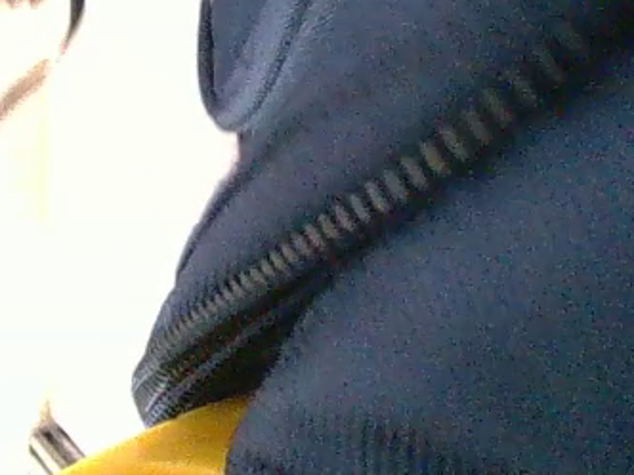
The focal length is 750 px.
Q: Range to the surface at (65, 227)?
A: about 626 millimetres
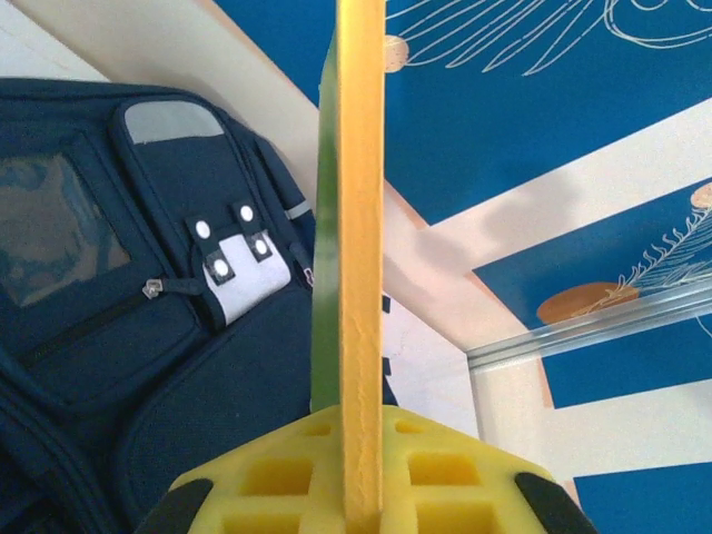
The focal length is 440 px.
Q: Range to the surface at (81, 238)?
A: about 264 millimetres
